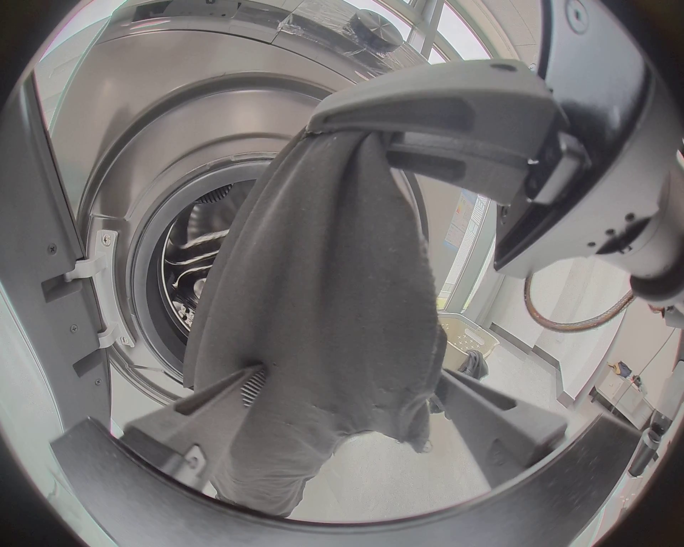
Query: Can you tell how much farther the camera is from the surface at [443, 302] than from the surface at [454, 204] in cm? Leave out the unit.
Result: 146.3
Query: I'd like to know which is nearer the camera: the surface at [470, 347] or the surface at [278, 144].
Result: surface at [278, 144]
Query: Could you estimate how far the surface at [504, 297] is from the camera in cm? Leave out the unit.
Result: 158.9
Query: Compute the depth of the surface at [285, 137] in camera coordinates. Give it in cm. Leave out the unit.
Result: 13.9
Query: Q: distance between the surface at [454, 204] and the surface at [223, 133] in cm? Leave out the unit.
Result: 32.1
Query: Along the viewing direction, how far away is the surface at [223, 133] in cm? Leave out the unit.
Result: 11.5
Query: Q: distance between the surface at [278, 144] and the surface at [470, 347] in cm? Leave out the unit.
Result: 99.2
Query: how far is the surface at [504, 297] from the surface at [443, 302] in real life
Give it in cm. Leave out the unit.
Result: 73.1
